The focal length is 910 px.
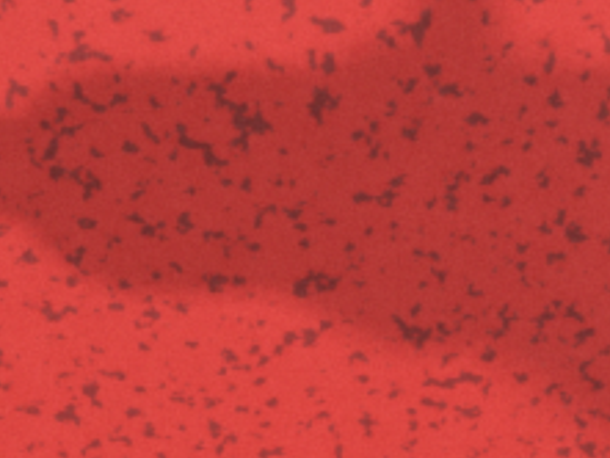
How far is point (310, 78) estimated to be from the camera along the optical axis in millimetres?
183

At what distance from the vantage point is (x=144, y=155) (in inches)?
7.48

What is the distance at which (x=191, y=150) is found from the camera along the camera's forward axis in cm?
19.0

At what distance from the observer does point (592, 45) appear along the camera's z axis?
184 mm

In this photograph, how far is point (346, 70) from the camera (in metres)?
0.183
